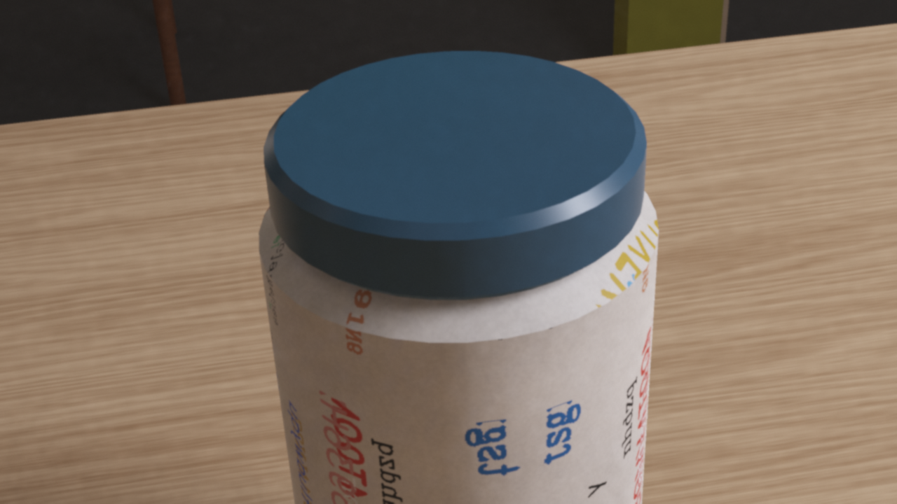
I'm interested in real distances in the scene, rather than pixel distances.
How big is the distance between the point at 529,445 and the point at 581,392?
13 mm

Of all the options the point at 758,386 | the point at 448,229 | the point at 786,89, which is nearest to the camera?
the point at 448,229

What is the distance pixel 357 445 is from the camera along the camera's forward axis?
0.231 metres

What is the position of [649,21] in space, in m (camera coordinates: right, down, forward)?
(0.356, -0.408, 2.287)

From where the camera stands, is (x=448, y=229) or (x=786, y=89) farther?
(x=786, y=89)

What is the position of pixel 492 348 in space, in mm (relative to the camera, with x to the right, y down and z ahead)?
(7, 16, 213)

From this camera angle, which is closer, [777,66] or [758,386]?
[758,386]

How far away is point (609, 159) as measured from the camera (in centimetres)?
22.0

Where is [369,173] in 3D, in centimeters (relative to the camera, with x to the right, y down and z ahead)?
(-1.3, -1.3, 21.9)

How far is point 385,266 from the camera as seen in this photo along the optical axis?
0.209 metres

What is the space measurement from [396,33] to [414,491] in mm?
2420

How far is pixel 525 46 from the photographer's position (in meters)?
2.525

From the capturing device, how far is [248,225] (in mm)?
475

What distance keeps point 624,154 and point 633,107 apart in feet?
1.076

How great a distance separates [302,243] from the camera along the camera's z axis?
0.219m

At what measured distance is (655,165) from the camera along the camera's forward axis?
1.644ft

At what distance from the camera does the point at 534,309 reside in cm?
21.4

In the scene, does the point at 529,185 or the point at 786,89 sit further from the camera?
the point at 786,89

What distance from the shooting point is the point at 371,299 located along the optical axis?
216mm

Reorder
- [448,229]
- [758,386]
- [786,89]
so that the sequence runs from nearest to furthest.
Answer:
[448,229]
[758,386]
[786,89]

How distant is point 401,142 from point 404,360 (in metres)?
0.039

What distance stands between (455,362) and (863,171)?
12.70 inches

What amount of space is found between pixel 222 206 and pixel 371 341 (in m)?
0.283
